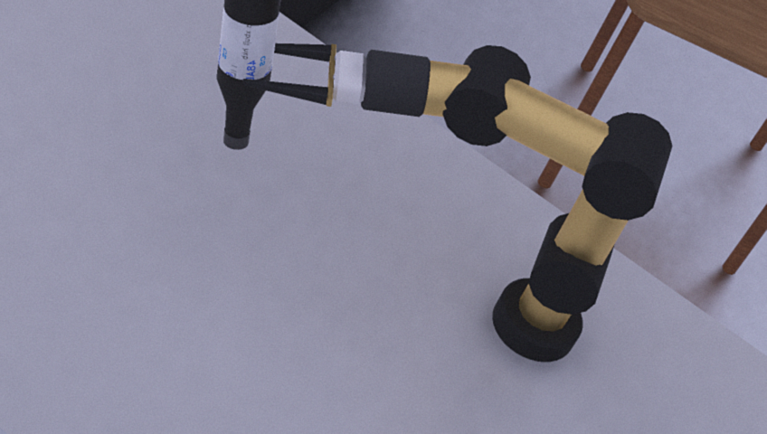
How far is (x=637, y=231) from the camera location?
9.854 feet

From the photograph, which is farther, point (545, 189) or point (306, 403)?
point (545, 189)

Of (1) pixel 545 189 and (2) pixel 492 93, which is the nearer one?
(2) pixel 492 93

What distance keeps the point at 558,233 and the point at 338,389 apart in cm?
29.9

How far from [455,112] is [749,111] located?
170.8cm

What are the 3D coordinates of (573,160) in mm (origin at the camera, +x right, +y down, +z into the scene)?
(203, -60, 1722)

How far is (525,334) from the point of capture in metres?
1.855

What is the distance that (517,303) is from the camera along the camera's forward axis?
1.884 meters

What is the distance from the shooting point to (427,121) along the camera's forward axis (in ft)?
6.884

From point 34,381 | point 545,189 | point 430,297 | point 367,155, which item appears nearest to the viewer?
point 34,381

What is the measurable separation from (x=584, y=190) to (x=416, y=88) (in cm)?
22.4

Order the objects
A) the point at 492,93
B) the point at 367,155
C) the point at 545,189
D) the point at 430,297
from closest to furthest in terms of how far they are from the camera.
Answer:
1. the point at 492,93
2. the point at 430,297
3. the point at 367,155
4. the point at 545,189

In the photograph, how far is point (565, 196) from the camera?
3.007 m

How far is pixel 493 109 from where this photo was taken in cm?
177.2

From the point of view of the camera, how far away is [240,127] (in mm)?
1838

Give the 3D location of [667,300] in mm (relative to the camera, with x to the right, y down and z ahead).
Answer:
(354, 104, 2015)

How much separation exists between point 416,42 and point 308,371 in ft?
4.915

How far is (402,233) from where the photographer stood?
195.0 centimetres

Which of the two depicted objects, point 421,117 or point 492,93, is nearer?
point 492,93

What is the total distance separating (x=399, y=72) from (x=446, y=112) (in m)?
0.071

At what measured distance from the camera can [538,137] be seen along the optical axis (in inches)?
68.70

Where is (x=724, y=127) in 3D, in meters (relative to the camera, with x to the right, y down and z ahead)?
(0.697, -0.184, 3.295)

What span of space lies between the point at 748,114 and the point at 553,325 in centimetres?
162.3
